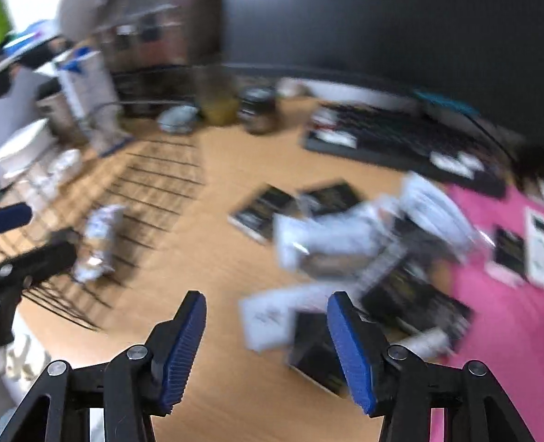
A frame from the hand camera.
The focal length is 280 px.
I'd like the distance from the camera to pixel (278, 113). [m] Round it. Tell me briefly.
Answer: Pixel (278, 113) is at a depth of 0.43 m.
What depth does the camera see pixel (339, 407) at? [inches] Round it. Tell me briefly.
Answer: Pixel (339, 407) appears at a camera distance of 8 in.
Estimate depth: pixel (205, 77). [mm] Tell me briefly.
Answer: Pixel (205, 77) sits 405 mm from the camera.
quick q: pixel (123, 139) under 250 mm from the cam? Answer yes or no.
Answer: No.
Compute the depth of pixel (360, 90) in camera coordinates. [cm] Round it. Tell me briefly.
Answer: In camera coordinates, pixel (360, 90) has a depth of 47 cm.
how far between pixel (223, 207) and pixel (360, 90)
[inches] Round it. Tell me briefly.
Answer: Pixel (223, 207) and pixel (360, 90) are 13 in apart.
